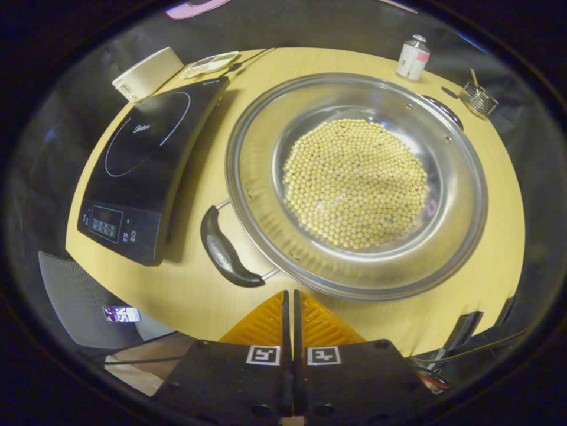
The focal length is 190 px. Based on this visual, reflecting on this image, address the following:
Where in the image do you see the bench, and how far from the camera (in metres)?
(191, 295), 0.201 metres

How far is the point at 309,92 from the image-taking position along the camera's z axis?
0.199 m

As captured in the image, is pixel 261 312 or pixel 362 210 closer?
pixel 261 312

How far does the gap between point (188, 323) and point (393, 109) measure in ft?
1.446

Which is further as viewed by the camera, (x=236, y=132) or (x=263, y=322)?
(x=236, y=132)

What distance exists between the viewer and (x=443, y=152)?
169 millimetres

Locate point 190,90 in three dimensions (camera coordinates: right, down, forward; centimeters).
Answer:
(-16.9, -24.8, 23.9)

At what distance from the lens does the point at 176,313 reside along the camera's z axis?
0.643 ft

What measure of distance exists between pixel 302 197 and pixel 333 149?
8.5 centimetres

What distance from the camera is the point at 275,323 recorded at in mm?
93

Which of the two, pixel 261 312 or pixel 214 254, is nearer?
pixel 261 312

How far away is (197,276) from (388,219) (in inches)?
9.47

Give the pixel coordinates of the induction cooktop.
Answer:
(149, 159)

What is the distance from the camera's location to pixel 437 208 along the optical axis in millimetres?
175

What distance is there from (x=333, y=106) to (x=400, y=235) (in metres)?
0.213

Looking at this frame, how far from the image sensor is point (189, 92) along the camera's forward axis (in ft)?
0.780

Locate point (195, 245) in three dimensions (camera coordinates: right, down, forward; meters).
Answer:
(-0.111, 0.045, 0.218)

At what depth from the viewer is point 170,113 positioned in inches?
8.87

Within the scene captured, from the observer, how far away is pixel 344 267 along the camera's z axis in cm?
17.0
